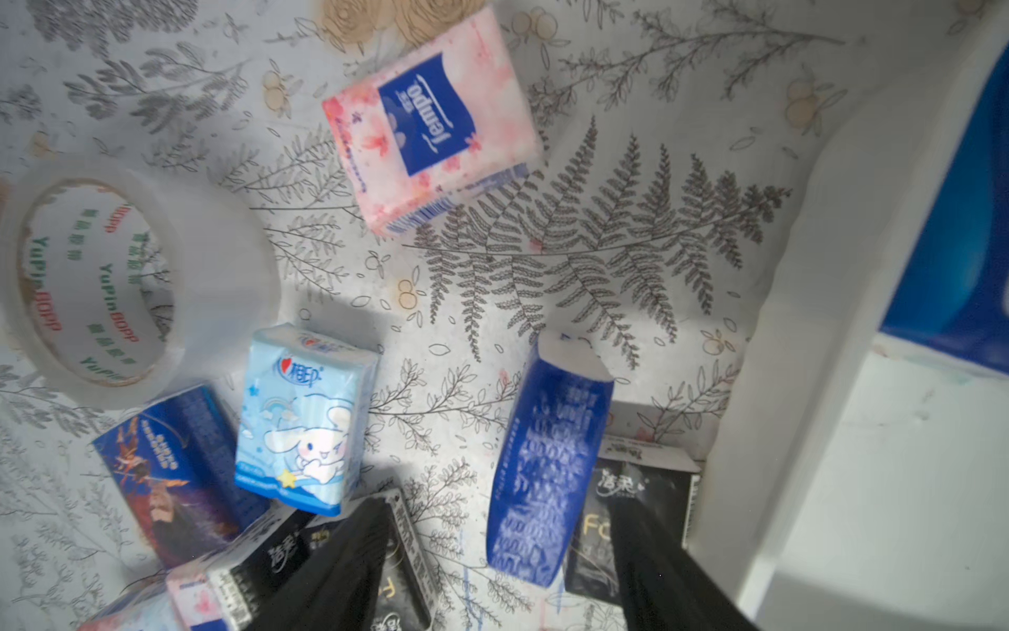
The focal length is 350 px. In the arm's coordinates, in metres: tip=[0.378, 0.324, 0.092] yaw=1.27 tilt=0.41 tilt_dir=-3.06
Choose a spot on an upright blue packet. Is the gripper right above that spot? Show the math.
Upright blue packet: at (546, 465)
Going straight down, the gripper lands at: (512, 471)
Error right in the picture ≈ 0.012 m
Error up in the picture ≈ 0.003 m
Picture right, in the arm's axes = (cos(yaw), sin(yaw)) = (cos(1.27), sin(1.27)) = (0.296, 0.955)
Picture up, in the arm's axes = (-sin(yaw), cos(yaw)) = (-0.955, 0.296)
Move = error right × picture right + error up × picture up = 0.012 × (0.296, 0.955) + 0.003 × (-0.955, 0.296) = (0.001, 0.012) m
New position = tip + move = (0.378, 0.324) + (0.001, 0.012) = (0.379, 0.336) m
Length of the move = √(0.001² + 0.012²) = 0.012 m
Lined up (within 0.02 m)? 0.012 < 0.02, so yes
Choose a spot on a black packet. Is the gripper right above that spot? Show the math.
Black packet: at (649, 487)
Going straight down, the gripper lands at: (512, 471)
Error right in the picture ≈ 0.051 m
Error up in the picture ≈ -0.017 m
Picture right, in the arm's axes = (cos(yaw), sin(yaw)) = (cos(1.27), sin(1.27)) = (0.296, 0.955)
Picture up, in the arm's axes = (-sin(yaw), cos(yaw)) = (-0.955, 0.296)
Move = error right × picture right + error up × picture up = 0.051 × (0.296, 0.955) + (-0.017) × (-0.955, 0.296) = (0.031, 0.044) m
New position = tip + move = (0.378, 0.324) + (0.031, 0.044) = (0.409, 0.368) m
Length of the move = √(0.031² + 0.044²) = 0.054 m
Lined up (within 0.02 m)? 0.054 ≥ 0.02, so no
